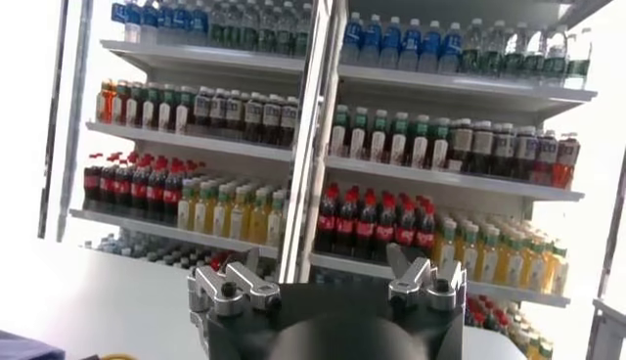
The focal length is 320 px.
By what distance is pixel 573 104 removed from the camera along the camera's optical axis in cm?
114.0

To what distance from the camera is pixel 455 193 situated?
1432 millimetres

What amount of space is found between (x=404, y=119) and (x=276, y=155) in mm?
488

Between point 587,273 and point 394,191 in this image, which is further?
point 394,191

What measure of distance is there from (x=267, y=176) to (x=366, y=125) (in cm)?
56.8

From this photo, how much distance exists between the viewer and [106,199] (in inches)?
50.69

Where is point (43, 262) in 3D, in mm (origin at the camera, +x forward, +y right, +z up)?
(616, -530, -157)

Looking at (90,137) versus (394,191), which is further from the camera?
(90,137)

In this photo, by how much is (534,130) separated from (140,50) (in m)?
1.516

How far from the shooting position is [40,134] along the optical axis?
6.560ft

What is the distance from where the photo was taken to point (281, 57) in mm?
1219

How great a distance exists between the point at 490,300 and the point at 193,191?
4.035 feet

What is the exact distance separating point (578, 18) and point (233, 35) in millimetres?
1375

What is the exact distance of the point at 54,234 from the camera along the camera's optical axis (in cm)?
197.6

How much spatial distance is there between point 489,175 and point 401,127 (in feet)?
1.158

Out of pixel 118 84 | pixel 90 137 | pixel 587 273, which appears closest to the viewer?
pixel 587 273

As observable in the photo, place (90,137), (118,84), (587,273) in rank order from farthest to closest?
(90,137), (118,84), (587,273)

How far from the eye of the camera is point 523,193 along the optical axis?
1.088 m

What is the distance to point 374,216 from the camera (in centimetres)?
116.3

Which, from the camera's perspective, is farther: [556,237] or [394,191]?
[394,191]

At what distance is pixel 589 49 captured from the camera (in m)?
1.094

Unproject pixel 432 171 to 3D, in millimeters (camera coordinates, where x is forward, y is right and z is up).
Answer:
(1112, 404, 34)

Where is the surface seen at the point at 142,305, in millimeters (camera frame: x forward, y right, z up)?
(517, -283, -202)
